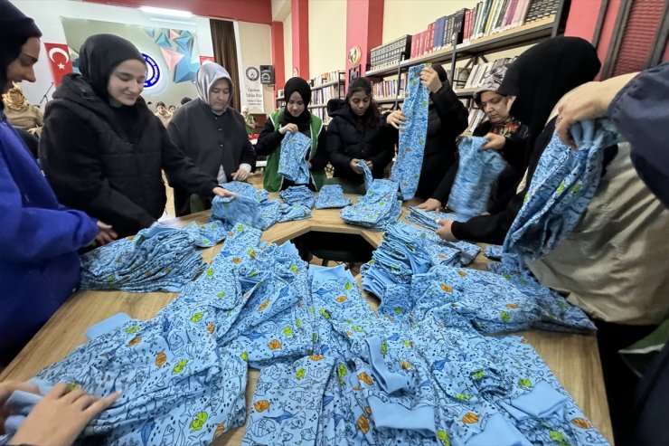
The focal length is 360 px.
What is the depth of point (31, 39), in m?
1.098
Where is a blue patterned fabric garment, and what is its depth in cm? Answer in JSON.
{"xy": [560, 190], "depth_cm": 92.5}
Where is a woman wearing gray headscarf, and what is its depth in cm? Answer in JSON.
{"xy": [211, 136], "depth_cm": 209.2}
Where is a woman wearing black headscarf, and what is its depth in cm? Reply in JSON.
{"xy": [535, 113], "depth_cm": 129.3}
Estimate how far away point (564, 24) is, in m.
1.973
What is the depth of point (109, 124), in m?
1.434
